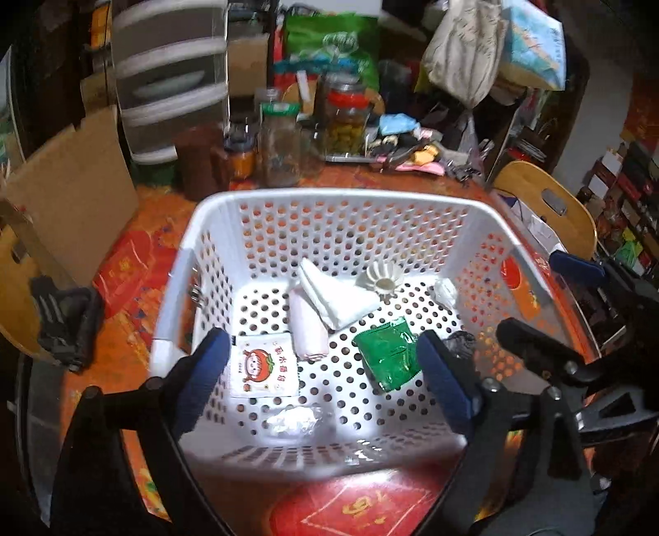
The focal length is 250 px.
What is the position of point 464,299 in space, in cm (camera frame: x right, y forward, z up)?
(17.6, 27.6, -4.8)

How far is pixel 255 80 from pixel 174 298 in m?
0.843

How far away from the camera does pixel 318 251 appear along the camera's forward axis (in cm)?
26.7

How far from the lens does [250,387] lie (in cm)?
20.4

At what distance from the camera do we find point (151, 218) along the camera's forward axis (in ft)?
1.173

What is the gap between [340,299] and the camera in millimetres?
235

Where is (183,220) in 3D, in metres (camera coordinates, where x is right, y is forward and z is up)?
(-0.223, 0.359, 0.064)

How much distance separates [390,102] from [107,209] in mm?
1073

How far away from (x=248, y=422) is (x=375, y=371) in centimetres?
12.5

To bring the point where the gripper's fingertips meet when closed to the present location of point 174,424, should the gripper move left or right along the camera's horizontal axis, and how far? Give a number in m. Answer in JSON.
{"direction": "left", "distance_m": 0.044}

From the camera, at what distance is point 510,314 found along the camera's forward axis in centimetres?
20.1

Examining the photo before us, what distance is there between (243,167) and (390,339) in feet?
1.211

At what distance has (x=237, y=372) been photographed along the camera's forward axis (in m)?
0.212

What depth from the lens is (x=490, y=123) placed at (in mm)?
729

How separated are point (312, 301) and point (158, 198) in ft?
1.227

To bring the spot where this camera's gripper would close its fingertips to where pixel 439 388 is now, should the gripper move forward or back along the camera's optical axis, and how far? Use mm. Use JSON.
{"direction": "back", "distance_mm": 51}

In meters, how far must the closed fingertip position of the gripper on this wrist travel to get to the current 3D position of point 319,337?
0.101

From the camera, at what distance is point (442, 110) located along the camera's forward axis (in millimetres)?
749

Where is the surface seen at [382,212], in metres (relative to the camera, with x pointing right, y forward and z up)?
(0.059, 0.241, 0.047)

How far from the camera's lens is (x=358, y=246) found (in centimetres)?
26.7

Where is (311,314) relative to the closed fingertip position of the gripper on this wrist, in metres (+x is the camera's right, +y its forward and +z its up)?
(-0.010, 0.105, -0.016)

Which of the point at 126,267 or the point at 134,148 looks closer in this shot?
the point at 126,267

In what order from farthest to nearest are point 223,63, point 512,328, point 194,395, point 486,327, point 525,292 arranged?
point 223,63, point 486,327, point 525,292, point 512,328, point 194,395

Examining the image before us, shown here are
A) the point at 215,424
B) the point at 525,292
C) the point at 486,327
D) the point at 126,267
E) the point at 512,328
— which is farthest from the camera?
the point at 126,267

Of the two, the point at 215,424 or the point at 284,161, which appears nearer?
the point at 215,424

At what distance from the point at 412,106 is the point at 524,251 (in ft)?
3.237
